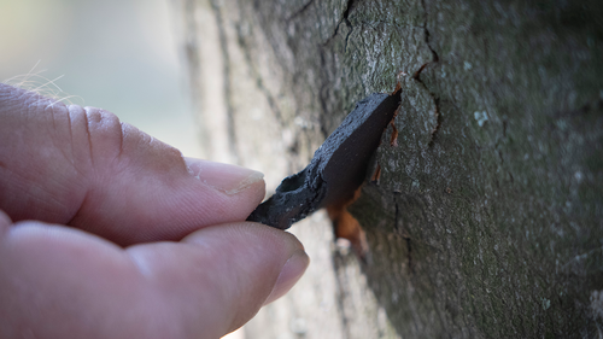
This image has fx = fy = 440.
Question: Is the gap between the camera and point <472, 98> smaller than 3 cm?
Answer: No

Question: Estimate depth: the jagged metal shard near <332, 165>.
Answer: 7.4 cm or so.

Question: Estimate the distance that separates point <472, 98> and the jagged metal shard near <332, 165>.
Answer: It comes to 2.4 cm.

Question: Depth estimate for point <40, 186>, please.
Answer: The depth is 7.1 cm.

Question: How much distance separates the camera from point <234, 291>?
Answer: Estimated at 7.4 cm.

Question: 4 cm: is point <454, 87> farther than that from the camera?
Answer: Yes

